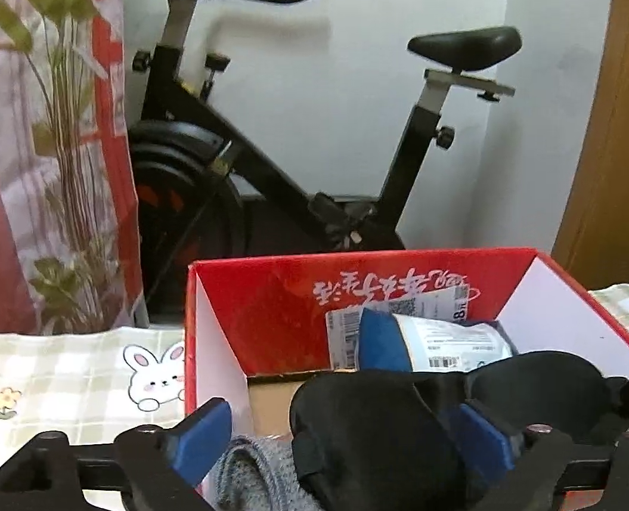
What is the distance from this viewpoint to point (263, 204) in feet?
3.518

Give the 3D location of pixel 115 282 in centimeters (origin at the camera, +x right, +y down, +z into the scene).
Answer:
(-41.0, 4.8, 85.5)

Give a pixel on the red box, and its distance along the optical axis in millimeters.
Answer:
[554,290], 349 millimeters

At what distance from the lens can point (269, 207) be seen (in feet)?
3.511

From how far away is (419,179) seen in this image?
1304mm

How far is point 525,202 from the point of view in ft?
3.200

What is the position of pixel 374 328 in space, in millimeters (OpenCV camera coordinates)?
(45, 54, 327)

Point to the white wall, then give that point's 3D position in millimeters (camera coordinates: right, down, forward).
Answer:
(363,17), at (122, -652, 1088)

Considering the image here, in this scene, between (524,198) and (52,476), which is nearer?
(52,476)

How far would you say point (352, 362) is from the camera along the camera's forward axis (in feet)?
1.267

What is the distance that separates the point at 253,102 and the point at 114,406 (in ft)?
3.342

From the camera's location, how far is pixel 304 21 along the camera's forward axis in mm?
1099

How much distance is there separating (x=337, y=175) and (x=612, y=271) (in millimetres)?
803

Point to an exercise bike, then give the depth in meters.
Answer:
(256,164), 1.006 meters

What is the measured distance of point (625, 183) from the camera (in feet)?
2.094

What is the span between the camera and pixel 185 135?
0.951 metres

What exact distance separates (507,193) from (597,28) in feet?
1.706

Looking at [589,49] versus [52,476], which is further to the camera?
[589,49]

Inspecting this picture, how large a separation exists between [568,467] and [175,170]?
3.312ft

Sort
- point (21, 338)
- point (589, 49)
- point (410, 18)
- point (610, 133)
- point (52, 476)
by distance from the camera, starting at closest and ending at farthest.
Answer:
point (52, 476)
point (21, 338)
point (610, 133)
point (589, 49)
point (410, 18)

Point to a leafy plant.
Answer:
[58,46]
